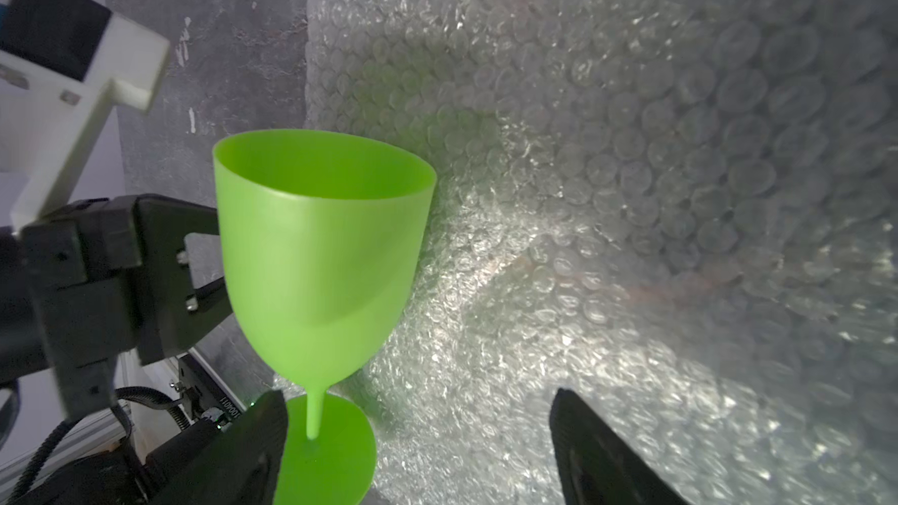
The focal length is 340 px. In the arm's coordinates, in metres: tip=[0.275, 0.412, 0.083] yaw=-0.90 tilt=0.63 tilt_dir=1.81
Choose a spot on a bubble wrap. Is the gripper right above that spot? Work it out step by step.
Bubble wrap: at (636, 87)
Going straight down, the gripper lands at: (504, 310)
Offset right in the image ≈ 0.040 m
Offset up in the image ≈ 0.086 m
Image right, in the arm's axes = (cos(yaw), sin(yaw)) = (cos(-0.90), sin(-0.90)) = (0.622, -0.783)
Image up, in the arm's axes = (-sin(yaw), cos(yaw)) = (0.783, 0.622)
Move = offset right × image right + offset up × image up = 0.040 × (0.622, -0.783) + 0.086 × (0.783, 0.622) = (0.092, 0.022) m
Target = tip + move = (0.275, 0.412) + (0.092, 0.022) = (0.367, 0.434) m
Distance to move = √(0.092² + 0.022²) = 0.095 m
Lined up (within 0.02 m)? 0.095 ≥ 0.02, so no
